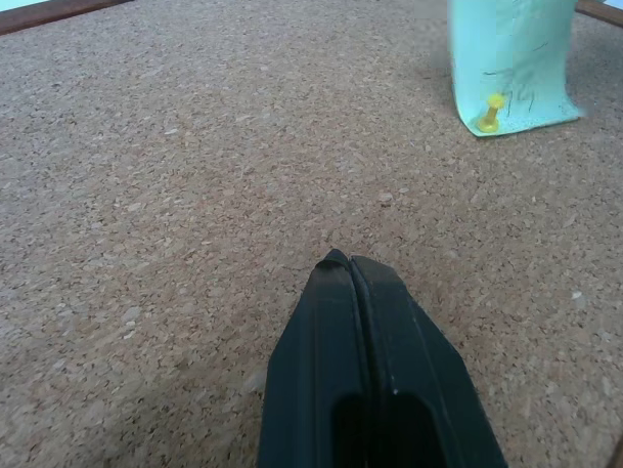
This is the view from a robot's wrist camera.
Q: Need the farther of the spot at pixel (x=510, y=241) and the spot at pixel (x=421, y=41) from the camera.
A: The spot at pixel (x=421, y=41)
Q: Say how much deeper the spot at pixel (x=283, y=111) sits than the spot at pixel (x=173, y=445). I need it in centimeters. No need to be exact.
A: About 7 cm
Q: How far is the spot at pixel (x=173, y=445) located from the spot at pixel (x=620, y=229) (centimeters)? No need to be exact.
A: About 13 cm
Q: distance camera the spot at pixel (x=621, y=260)
I need it in centimeters. No need to be exact.
A: About 11 cm
Q: How far is the spot at pixel (x=620, y=229) from where the picture was taken (centimeters)? No need to be exact.
A: About 12 cm
Q: Less than 5 cm between the lens and the spot at pixel (x=16, y=221)? True or false?
A: False
Q: If you measured straight from the spot at pixel (x=16, y=221) to the spot at pixel (x=621, y=260) with a ruler, what would you get (centimeters)? No need to be exact.
A: About 17 cm
